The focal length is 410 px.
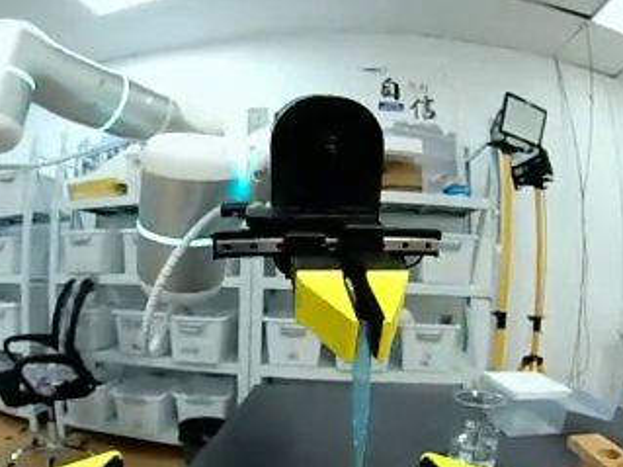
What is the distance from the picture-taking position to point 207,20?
7.995 feet

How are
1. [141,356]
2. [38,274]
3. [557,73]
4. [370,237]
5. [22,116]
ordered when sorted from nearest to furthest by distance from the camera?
[370,237], [22,116], [141,356], [38,274], [557,73]

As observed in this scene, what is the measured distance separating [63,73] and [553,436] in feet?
2.803

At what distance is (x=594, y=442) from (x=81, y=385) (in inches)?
73.36

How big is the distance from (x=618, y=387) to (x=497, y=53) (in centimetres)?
242.0

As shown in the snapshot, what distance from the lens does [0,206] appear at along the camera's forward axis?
81.54 inches

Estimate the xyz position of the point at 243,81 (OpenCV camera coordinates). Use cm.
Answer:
(-42.6, -102.7, 259.5)

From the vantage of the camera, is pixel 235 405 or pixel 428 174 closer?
pixel 235 405

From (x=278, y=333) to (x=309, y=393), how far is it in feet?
3.920

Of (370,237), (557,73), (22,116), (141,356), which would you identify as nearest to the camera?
(370,237)

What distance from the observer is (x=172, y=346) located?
1.844 meters

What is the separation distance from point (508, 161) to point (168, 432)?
216.7 centimetres

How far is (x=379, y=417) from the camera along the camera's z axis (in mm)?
572

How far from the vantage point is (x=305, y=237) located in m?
0.226

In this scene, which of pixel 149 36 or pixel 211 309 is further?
pixel 149 36

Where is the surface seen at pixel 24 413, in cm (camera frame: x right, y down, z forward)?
(-180.2, 105.1, 194.0)

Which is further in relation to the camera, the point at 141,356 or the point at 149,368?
the point at 149,368

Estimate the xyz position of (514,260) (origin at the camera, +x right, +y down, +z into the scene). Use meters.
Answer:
(1.226, 0.116, 2.278)

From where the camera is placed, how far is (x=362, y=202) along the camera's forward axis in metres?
0.250

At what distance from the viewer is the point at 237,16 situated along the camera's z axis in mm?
2422

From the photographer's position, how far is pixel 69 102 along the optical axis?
20.02 inches

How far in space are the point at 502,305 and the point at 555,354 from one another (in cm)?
90.3

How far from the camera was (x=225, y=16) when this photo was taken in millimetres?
2408
